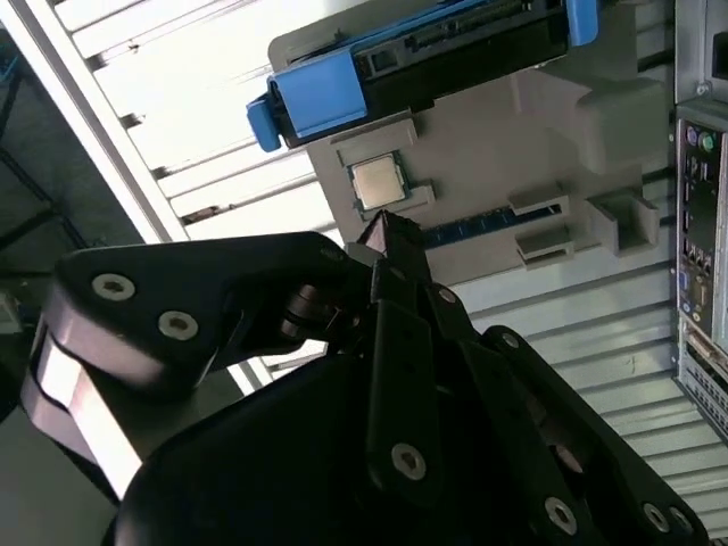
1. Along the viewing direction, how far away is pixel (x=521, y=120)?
Somewhere near 29.7 cm.
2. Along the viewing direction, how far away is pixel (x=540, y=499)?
Somewhere near 7.1 cm.
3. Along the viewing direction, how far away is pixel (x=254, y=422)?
Somewhere near 7.1 cm.
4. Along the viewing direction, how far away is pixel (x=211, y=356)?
Somewhere near 7.7 cm.
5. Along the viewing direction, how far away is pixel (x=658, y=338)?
Somewhere near 39.2 cm.
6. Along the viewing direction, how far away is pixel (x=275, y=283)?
Somewhere near 10.4 cm.
